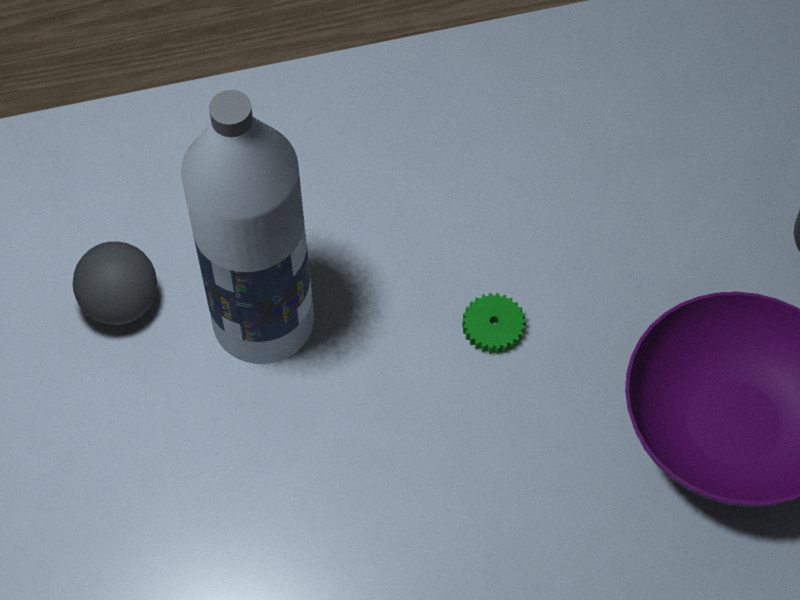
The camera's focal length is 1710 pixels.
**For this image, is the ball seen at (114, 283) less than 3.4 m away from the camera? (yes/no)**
Yes

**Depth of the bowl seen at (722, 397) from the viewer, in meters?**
1.44 m

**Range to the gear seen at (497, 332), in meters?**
1.46 m

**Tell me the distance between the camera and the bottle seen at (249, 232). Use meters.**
1.28 m

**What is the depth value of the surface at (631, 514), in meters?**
1.39 m

